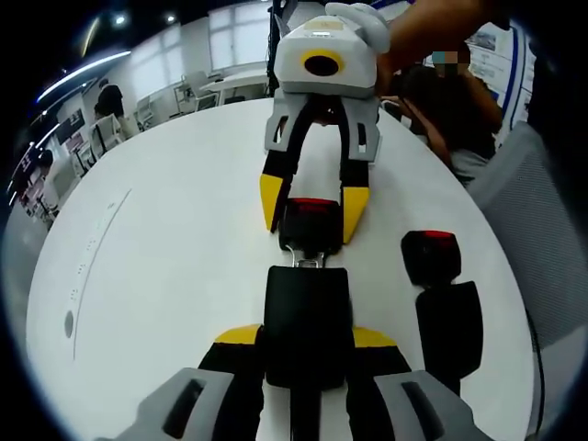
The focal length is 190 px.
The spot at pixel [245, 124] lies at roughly 347 millimeters from the camera.
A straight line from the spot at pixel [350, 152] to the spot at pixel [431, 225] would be 123 millimeters long.
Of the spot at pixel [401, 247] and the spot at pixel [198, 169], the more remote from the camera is the spot at pixel [198, 169].
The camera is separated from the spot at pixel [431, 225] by 181 millimeters.
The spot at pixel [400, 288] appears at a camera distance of 140 millimeters.
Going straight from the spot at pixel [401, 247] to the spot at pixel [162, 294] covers 221 millimeters.
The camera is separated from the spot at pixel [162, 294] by 135 millimeters.
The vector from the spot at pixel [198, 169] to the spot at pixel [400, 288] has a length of 292 millimeters.
